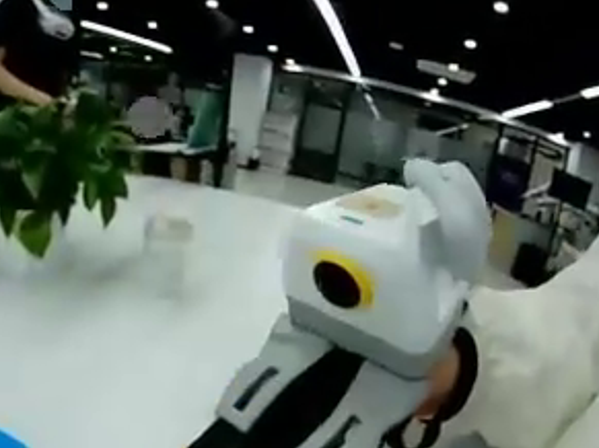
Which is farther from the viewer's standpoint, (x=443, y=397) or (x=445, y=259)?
(x=443, y=397)

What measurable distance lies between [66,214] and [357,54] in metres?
5.448

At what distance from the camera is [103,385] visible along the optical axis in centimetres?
44.4

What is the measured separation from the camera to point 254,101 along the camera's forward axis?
5579 millimetres

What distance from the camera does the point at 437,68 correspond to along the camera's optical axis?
5.394 metres

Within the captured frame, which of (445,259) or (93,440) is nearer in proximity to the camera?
(445,259)

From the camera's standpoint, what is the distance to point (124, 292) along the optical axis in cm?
68.6

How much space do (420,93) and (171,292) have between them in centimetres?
545.9

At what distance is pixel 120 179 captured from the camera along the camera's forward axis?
2.200 ft

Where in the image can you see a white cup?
(167, 249)

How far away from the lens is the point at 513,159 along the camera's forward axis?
5.002 meters

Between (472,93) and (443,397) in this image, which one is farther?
(472,93)

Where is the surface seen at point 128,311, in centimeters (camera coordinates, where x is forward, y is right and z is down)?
(63.0, -26.4, 13.7)

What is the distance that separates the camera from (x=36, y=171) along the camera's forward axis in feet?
1.748

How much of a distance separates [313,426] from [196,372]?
38.3 cm

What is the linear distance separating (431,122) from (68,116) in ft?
17.997

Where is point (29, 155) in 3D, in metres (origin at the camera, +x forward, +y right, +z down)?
(0.544, -0.388, -0.111)

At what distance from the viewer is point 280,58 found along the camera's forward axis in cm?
544.0
